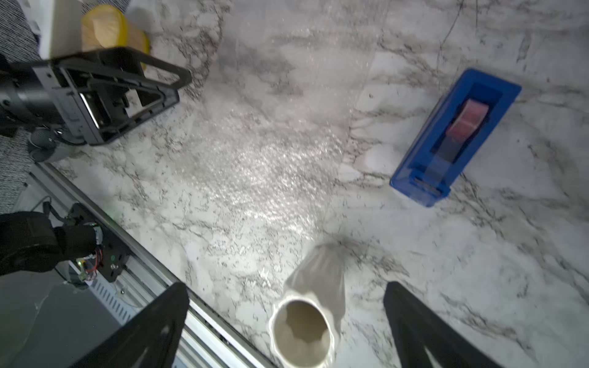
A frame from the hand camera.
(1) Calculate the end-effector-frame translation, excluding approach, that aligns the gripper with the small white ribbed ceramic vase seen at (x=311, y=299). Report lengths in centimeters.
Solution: right: 1.8 / down: 6.4
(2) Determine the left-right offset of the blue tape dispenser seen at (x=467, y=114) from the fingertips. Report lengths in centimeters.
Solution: right: 20.0
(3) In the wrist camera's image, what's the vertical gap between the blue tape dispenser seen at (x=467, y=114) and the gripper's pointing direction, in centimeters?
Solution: up: 4.6
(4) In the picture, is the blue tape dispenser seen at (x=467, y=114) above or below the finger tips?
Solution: above
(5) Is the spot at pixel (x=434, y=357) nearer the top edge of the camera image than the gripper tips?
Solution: no
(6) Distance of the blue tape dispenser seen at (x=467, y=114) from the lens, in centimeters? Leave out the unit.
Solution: 23.2
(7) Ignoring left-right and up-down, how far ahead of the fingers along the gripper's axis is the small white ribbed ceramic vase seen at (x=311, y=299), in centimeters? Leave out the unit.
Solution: 4.4
